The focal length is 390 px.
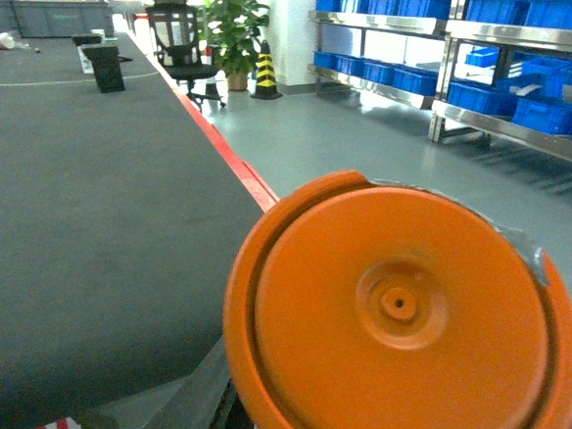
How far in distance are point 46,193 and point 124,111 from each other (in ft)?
1.677

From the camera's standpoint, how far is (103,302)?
430 mm

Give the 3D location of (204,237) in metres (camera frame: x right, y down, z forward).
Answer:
(-0.111, 0.032, 0.540)

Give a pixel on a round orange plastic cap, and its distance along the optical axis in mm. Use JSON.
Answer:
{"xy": [403, 315], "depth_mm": 68}

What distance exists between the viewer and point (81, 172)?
737 millimetres

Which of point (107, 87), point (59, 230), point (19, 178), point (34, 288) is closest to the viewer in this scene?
point (34, 288)

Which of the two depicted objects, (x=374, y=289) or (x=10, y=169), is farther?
(x=10, y=169)

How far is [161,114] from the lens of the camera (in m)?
1.075

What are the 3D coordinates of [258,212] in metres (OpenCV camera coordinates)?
(-0.042, -0.003, 0.599)

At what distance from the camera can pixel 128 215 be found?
23.29 inches

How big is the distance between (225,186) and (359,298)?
2.037 ft

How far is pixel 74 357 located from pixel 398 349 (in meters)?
0.396

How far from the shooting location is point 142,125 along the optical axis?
0.989 meters

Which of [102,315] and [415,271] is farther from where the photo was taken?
[102,315]

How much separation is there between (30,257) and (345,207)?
21.38 inches

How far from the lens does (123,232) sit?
1.810ft

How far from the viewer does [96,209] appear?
61.0cm

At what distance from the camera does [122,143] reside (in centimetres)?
87.5
